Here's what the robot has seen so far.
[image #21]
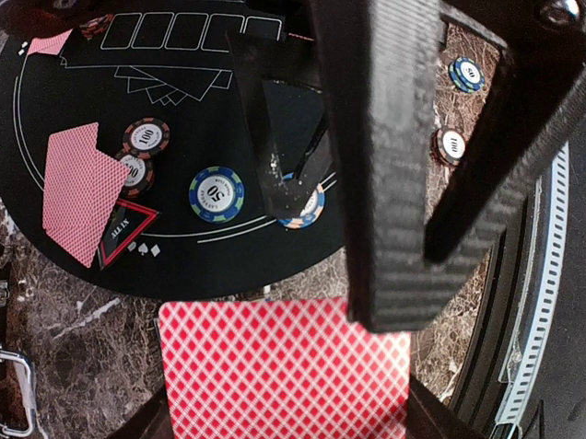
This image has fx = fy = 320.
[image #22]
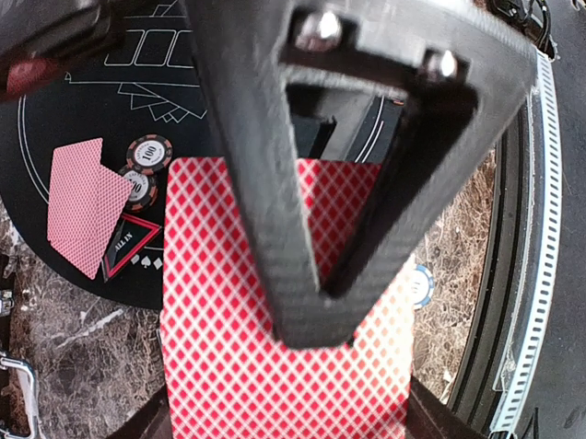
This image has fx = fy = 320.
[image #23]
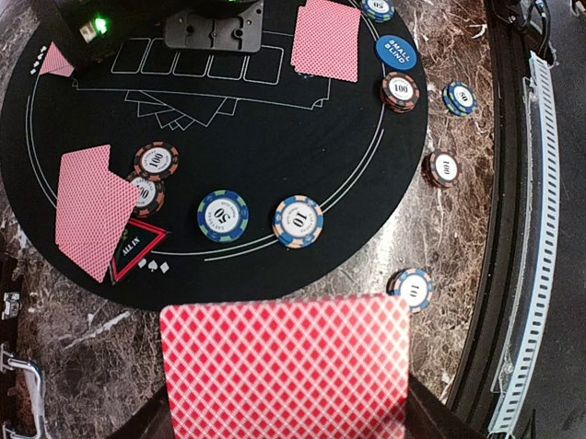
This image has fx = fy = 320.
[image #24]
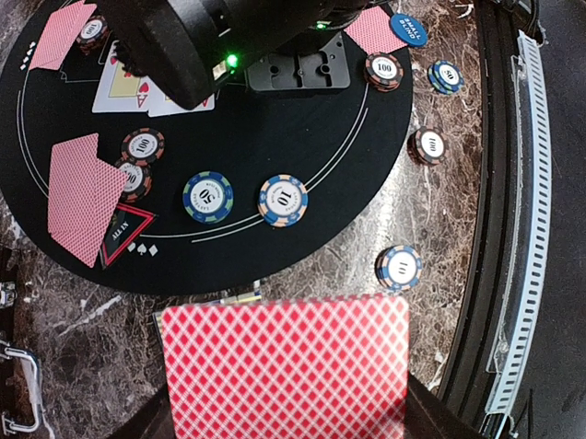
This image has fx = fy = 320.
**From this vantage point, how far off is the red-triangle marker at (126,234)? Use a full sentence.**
The camera depth at the red-triangle marker at (126,234) is 245 millimeters.

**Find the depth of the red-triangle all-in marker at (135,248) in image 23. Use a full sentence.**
The distance from the camera to the red-triangle all-in marker at (135,248) in image 23 is 243 millimeters.

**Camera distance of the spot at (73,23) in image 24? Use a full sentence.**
The image puts the spot at (73,23) in image 24 at a depth of 246 millimeters.

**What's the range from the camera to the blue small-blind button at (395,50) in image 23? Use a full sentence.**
From where the picture was taken, the blue small-blind button at (395,50) in image 23 is about 299 millimeters away.

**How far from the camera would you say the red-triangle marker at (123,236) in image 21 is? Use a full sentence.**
The depth of the red-triangle marker at (123,236) in image 21 is 225 millimeters.

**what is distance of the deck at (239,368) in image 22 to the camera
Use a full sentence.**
In camera coordinates, the deck at (239,368) in image 22 has a depth of 70 millimeters.

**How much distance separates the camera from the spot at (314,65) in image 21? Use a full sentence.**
The distance between the lens and the spot at (314,65) in image 21 is 124 millimeters.

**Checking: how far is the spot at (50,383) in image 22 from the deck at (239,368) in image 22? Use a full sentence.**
The straight-line distance between the spot at (50,383) in image 22 and the deck at (239,368) in image 22 is 289 millimeters.

